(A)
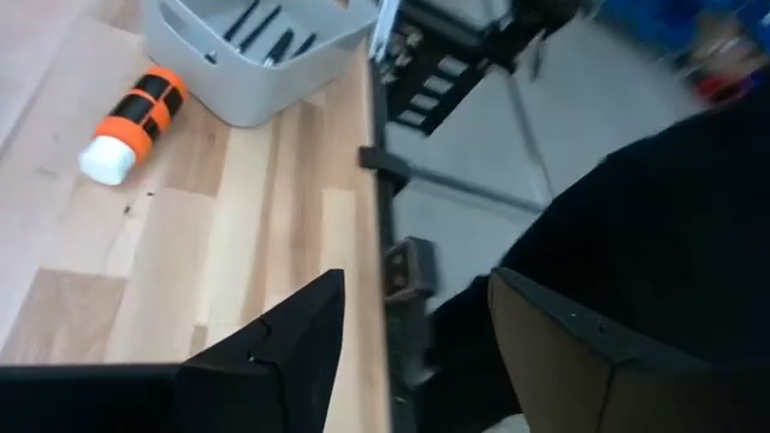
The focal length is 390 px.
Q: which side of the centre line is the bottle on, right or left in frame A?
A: left
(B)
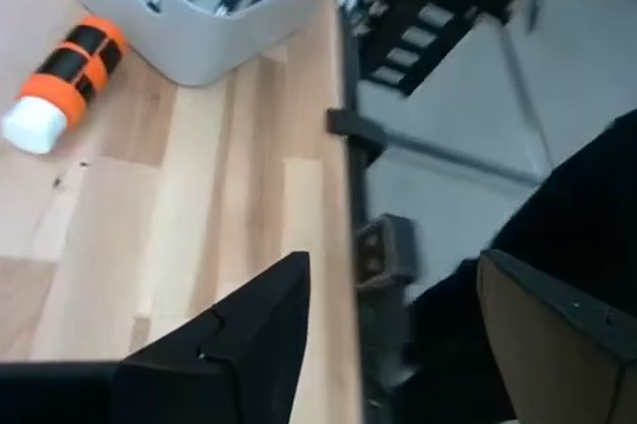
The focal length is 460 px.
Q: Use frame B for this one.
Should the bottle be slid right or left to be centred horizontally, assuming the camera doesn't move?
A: right
